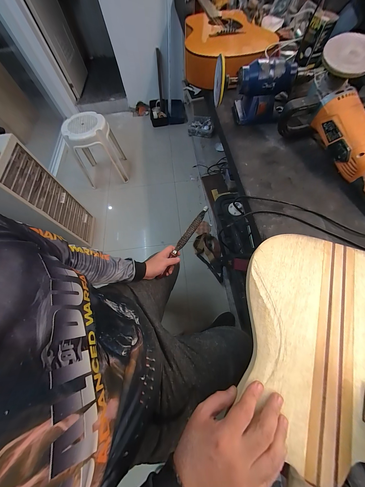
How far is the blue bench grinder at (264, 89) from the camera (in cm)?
57.0
